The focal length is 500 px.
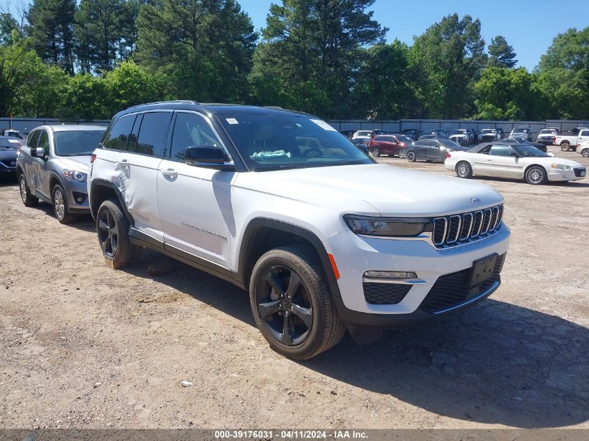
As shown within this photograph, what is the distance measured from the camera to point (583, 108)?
76312 millimetres

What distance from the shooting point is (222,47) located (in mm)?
48906

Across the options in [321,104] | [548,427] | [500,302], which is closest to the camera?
[548,427]

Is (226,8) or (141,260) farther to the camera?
(226,8)

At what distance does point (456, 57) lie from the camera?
78062 mm

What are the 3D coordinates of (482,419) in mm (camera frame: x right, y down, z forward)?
(1190, 1256, 3164)

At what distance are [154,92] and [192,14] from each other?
875cm

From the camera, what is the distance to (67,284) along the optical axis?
5637 millimetres

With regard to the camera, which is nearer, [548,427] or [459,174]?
[548,427]

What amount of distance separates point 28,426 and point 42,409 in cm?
18

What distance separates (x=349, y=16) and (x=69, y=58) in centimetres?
3877

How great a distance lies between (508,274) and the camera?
6.23m

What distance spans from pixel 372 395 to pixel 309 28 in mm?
57557

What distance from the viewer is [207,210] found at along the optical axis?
436 cm

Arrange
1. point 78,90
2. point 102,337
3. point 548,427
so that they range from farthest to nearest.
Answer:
point 78,90, point 102,337, point 548,427

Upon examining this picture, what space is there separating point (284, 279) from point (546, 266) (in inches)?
175

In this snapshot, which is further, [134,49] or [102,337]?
[134,49]

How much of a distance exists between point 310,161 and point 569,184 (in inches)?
611

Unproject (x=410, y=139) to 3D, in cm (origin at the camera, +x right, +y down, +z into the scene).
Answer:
(740, -514, 3183)

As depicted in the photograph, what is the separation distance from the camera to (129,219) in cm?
571

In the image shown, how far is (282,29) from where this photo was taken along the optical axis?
5672 centimetres

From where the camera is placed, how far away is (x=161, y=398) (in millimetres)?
3361

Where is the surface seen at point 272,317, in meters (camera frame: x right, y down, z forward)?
(-0.17, 0.77, 3.99)
